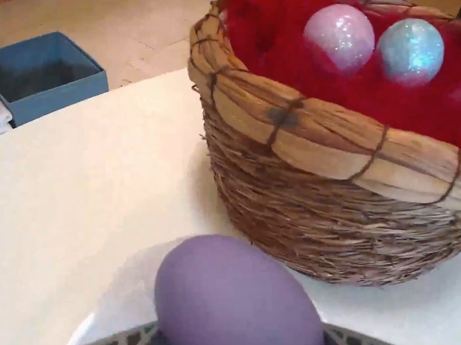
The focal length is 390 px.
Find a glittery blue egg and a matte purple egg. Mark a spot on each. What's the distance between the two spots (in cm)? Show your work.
Glittery blue egg: at (410, 48), depth ≈ 21.0 cm
Matte purple egg: at (241, 327), depth ≈ 10.6 cm
Gap in the image plane ≈ 15.9 cm
Depth gap = 21.0 - 10.6 = 10.4 cm
Distance = √(gap in the image plane² + depth gap²) = √(15.9² + 10.4²) = 19.0 cm
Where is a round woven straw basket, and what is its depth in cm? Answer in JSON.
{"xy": [350, 199], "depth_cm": 18.3}
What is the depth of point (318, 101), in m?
0.17
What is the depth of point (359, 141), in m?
0.16
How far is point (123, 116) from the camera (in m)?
0.35
